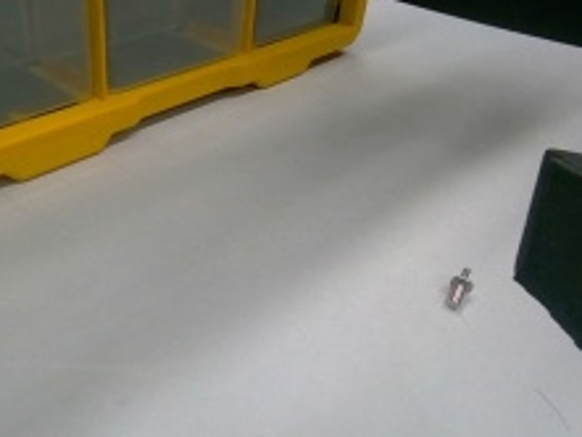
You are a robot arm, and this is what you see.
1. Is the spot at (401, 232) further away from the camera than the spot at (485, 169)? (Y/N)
N
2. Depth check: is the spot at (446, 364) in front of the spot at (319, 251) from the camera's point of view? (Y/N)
Y
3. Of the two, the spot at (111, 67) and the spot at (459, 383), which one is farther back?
spot at (111, 67)
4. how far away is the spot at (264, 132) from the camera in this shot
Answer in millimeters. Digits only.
349
